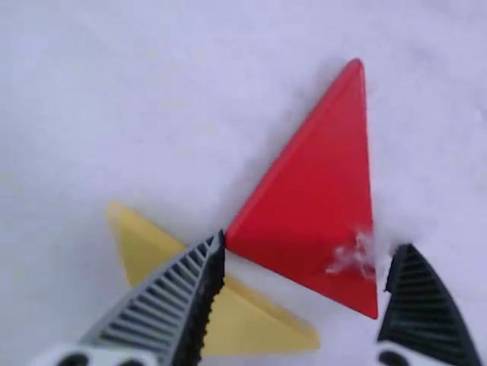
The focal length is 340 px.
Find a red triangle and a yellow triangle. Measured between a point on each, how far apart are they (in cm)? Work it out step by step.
Red triangle: at (319, 198), depth ≈ 10.6 cm
Yellow triangle: at (243, 321), depth ≈ 13.4 cm
Difference in the image plane ≈ 5.4 cm
Depth difference = 13.4 - 10.6 = 2.8 cm
Total distance = √(difference in the image plane² + depth difference²) = √(5.4² + 2.8²) = 6.1 cm
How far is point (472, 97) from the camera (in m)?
0.103
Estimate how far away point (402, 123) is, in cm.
10.6
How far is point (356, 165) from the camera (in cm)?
10.3
